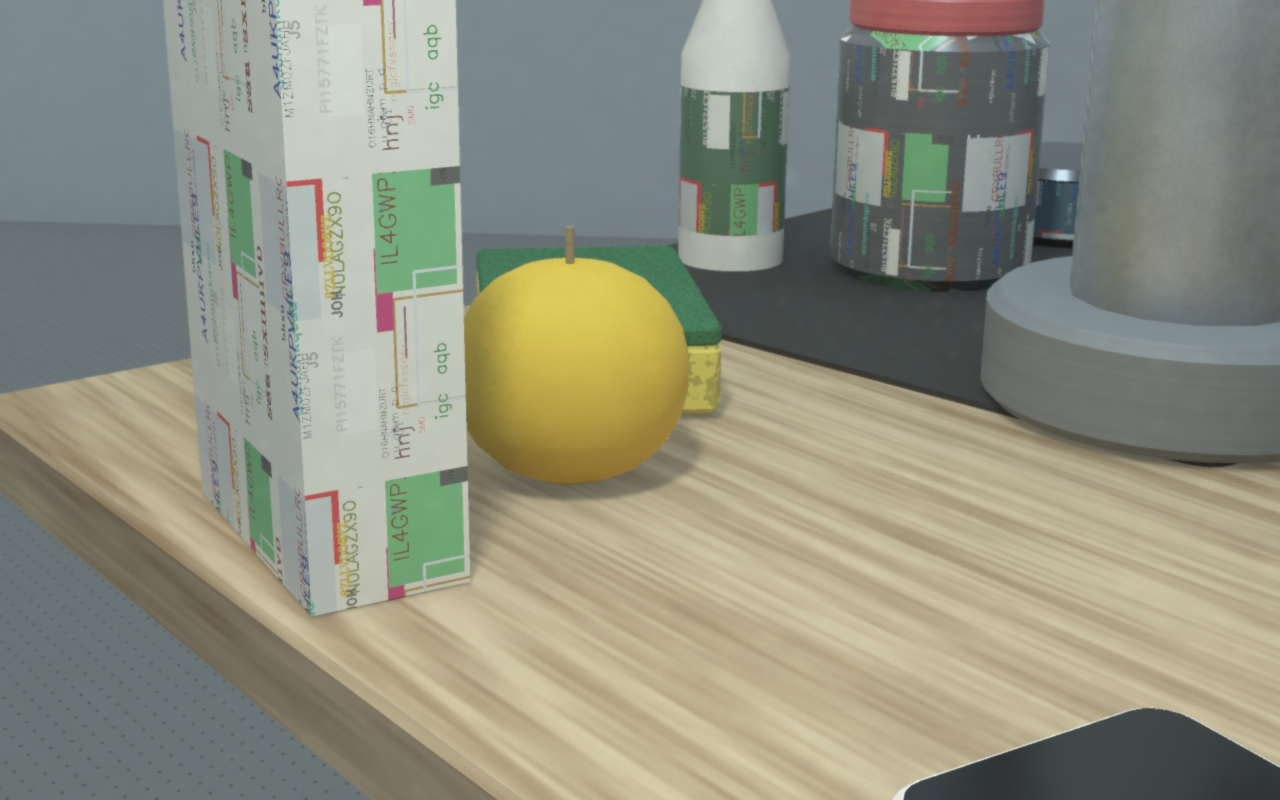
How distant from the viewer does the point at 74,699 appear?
1743 mm

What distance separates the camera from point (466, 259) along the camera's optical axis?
3.620m

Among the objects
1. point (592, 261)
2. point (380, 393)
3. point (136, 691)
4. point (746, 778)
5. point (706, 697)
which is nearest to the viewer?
point (746, 778)

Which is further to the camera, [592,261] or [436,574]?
[592,261]

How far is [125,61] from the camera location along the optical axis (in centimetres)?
380.6

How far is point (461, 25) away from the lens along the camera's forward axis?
3.718 meters

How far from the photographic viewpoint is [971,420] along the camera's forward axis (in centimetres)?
52.4

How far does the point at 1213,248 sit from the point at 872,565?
155 mm

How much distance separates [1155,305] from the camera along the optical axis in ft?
1.629

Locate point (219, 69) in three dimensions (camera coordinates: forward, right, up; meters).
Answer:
(0.383, -0.097, 0.076)

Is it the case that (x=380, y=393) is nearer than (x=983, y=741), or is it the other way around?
(x=983, y=741)

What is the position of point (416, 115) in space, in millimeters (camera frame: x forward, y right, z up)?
(363, -49, 62)

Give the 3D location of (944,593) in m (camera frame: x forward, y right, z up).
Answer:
(0.402, 0.074, -0.047)

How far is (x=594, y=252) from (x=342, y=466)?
24.2 centimetres

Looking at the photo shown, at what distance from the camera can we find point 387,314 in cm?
37.3

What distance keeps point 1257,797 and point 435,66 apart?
22.2cm

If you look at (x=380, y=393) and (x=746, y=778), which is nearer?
(x=746, y=778)

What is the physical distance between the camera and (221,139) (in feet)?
1.280

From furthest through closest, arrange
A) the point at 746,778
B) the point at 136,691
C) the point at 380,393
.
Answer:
the point at 136,691
the point at 380,393
the point at 746,778

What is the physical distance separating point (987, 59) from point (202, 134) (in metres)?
0.338

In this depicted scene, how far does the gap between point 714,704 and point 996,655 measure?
68 mm

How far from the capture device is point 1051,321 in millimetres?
498

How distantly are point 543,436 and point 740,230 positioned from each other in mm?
273
